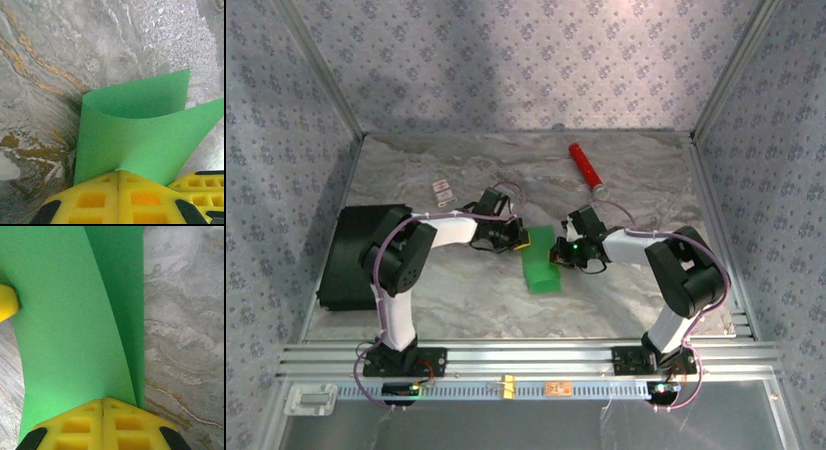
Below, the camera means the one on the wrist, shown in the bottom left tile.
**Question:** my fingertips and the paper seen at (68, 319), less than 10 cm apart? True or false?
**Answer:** true

